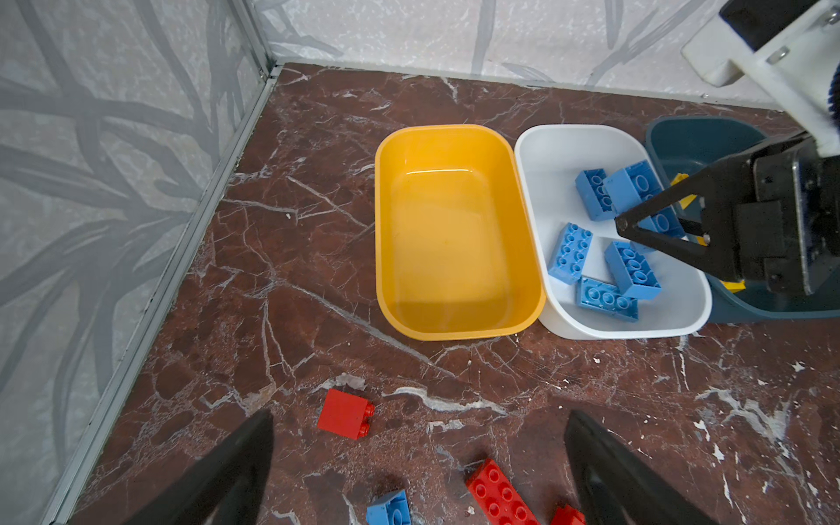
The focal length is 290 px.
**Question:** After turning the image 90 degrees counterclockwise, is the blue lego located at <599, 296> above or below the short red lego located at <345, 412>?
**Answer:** Above.

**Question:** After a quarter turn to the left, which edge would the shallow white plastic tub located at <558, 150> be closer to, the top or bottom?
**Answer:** Top.

